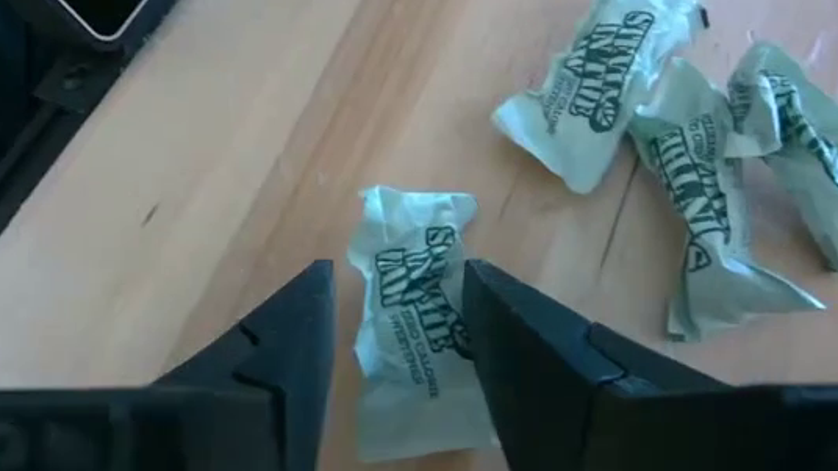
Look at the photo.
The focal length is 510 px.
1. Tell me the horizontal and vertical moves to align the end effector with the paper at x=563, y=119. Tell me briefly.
It needs 3.6 cm to the right and 3.2 cm up.
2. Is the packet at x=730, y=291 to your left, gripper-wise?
no
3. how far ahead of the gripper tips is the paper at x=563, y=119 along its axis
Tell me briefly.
2.1 cm.
